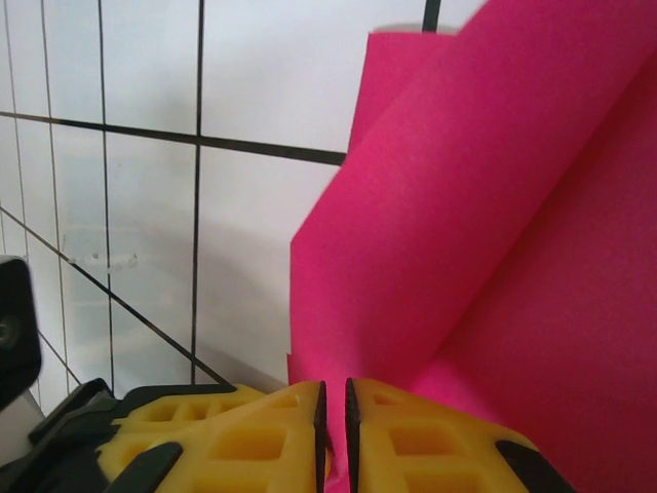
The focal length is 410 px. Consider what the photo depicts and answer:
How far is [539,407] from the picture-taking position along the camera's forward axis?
84 millimetres

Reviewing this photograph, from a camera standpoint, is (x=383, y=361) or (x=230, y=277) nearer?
(x=383, y=361)

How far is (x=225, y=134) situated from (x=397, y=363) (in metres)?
0.108

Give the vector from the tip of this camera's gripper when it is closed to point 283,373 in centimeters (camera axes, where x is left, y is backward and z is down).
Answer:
(1.8, -5.4, 1.0)

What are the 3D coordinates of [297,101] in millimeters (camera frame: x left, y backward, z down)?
(10, -126, -47)

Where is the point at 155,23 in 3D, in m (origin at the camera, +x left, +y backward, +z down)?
(0.076, -0.177, -0.101)

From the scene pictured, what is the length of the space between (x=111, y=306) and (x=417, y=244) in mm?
237

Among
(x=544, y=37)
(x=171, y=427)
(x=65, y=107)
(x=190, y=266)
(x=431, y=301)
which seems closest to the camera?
(x=544, y=37)

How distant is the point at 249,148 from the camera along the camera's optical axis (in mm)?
145

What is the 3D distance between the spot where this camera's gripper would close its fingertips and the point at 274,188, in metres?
0.075

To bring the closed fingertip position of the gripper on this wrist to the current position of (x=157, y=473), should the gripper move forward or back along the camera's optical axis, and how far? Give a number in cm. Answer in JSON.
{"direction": "back", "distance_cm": 3.7}

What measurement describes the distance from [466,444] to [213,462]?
0.039 metres

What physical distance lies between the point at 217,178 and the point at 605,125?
0.130 m

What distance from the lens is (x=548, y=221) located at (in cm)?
7.4

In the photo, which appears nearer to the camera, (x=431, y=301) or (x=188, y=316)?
(x=431, y=301)

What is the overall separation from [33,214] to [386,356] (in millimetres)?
384

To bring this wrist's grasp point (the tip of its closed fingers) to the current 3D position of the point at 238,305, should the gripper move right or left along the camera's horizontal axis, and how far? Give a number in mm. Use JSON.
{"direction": "left", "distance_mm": 38}

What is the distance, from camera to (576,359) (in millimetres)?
78

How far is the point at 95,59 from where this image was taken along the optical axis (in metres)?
0.225

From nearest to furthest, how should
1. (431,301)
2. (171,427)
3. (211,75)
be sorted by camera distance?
(431,301) → (171,427) → (211,75)

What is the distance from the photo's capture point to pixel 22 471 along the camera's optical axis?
4.50 inches

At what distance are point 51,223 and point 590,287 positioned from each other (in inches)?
14.38

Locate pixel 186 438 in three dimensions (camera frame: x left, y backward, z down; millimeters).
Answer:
(23, -65, 30)

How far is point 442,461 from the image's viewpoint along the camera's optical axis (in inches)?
2.28

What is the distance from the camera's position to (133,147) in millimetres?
206

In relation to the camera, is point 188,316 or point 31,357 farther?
point 188,316

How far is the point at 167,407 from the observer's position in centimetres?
13.8
